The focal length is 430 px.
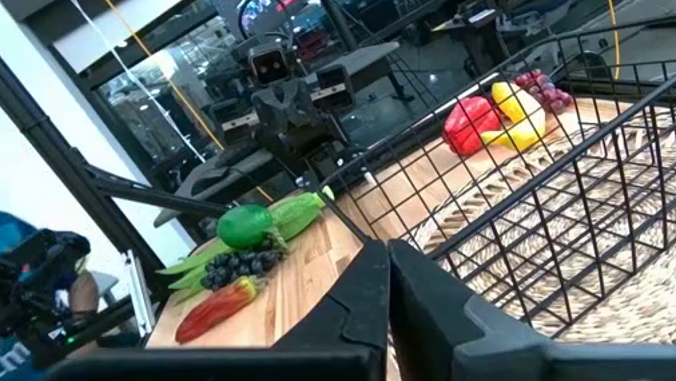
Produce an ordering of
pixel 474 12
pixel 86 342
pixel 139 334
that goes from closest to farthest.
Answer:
1. pixel 139 334
2. pixel 86 342
3. pixel 474 12

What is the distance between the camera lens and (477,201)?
48.7 cm

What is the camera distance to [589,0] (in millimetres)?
3207

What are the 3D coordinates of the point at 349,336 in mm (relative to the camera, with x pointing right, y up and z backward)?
(2, -20, -61)

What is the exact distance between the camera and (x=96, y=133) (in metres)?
3.443

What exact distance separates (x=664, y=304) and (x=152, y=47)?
3896 millimetres

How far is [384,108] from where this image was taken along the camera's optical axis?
12.003ft

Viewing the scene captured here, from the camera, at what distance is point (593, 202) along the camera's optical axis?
378 millimetres

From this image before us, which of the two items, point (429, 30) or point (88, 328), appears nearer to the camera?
point (88, 328)

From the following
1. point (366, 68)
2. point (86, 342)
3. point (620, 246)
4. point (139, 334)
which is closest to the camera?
point (620, 246)

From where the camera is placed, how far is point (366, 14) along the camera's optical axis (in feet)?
11.625

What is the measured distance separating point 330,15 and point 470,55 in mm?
1333

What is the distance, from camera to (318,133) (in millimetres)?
738

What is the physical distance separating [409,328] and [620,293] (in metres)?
0.275

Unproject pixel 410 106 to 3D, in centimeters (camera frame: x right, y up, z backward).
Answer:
(62.6, 72.1, -368.5)

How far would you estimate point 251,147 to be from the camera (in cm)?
120.2

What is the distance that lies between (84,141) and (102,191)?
3059 millimetres

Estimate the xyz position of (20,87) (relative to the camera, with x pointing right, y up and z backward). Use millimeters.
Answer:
(-491, 159, -675)

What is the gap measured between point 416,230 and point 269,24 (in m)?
0.890

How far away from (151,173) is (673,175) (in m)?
3.877

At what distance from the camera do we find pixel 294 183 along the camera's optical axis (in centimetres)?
102.9

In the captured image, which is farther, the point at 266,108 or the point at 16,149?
the point at 16,149

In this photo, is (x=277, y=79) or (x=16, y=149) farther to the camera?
(x=16, y=149)
